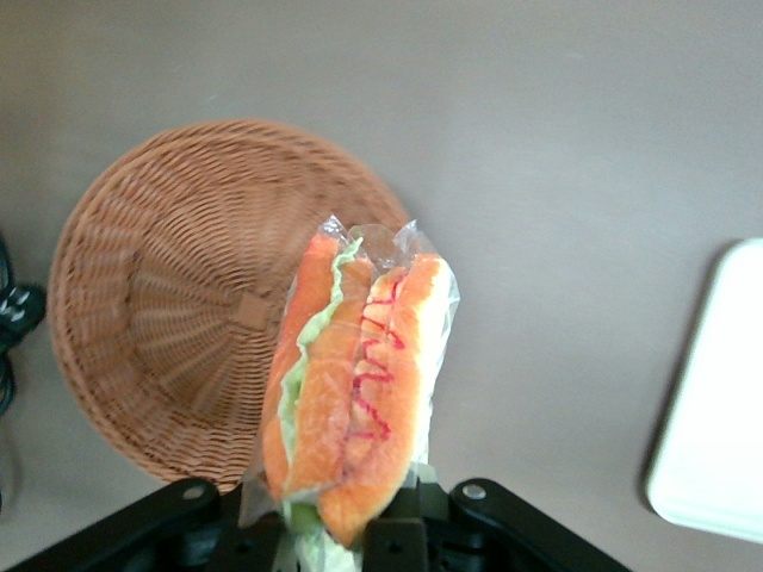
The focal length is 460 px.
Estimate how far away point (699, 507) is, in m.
0.428
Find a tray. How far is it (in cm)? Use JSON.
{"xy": [717, 405], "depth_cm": 41.5}
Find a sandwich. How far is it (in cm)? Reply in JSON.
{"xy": [359, 381], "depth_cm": 11.3}
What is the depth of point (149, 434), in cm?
37.6
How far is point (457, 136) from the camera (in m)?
0.385
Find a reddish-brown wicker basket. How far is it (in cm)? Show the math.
Position in the image: (180, 298)
Edge pixels: (100, 431), (295, 130)
Size in the image = √((295 − 100)² + (431 − 130)²) = 359 px
Real size ≈ 27.7 cm
Depth = focal length × real size ÷ size in the image = 460 × 27.7 ÷ 359 = 35.5 cm
